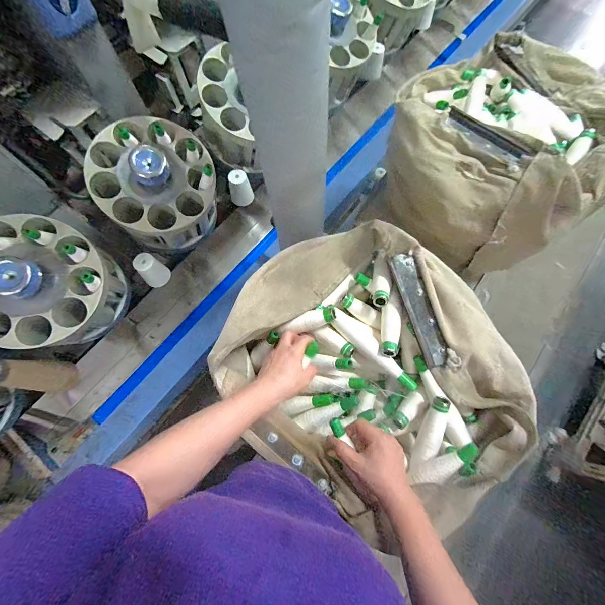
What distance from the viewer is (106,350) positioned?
0.97 metres

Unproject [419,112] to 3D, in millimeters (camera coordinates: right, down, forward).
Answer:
(239, -389, 597)

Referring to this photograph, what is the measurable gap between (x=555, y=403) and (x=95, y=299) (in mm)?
1601

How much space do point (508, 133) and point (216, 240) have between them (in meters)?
0.92

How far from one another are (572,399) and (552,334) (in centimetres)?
28.5

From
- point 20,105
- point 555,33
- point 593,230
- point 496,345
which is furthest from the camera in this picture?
point 555,33

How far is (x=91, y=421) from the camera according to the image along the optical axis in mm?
948

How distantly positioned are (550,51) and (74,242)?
3.383 ft

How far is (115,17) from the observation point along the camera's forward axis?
1.961ft

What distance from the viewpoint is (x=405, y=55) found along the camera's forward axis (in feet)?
4.67

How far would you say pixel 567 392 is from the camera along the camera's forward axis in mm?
1153

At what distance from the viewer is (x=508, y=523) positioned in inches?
42.09

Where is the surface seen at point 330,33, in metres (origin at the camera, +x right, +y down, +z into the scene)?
(0.072, -0.677, 0.734)

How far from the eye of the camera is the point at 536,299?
4.478 feet

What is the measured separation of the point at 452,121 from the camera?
58.8cm

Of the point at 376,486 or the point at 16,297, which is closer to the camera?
the point at 376,486

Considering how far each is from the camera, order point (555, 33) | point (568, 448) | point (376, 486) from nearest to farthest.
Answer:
point (376, 486) → point (568, 448) → point (555, 33)

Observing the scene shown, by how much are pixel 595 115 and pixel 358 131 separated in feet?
3.30

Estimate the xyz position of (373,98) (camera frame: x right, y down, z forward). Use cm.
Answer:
(32.2, -92.9, 132.5)

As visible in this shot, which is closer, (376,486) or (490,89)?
(376,486)

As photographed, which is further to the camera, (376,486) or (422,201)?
(422,201)

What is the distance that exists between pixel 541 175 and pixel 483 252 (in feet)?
0.60

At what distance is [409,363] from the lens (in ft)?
1.65
